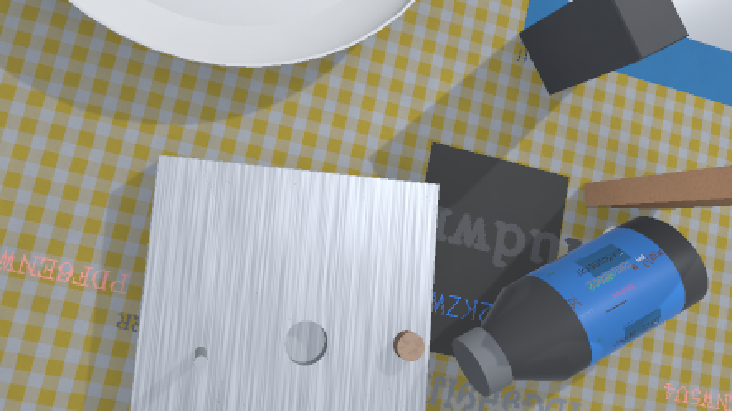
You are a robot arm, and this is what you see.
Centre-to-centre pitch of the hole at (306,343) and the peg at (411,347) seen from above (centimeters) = 5.0
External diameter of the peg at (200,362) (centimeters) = 0.5
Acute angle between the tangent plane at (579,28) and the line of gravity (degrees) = 0
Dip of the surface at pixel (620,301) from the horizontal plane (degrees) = 8
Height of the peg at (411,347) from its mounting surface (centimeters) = 0.7
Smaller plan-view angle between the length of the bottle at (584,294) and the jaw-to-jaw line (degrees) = 26
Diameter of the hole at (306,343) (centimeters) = 2.1
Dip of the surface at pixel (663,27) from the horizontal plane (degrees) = 0
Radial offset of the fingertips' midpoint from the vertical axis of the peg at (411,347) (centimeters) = 7.0
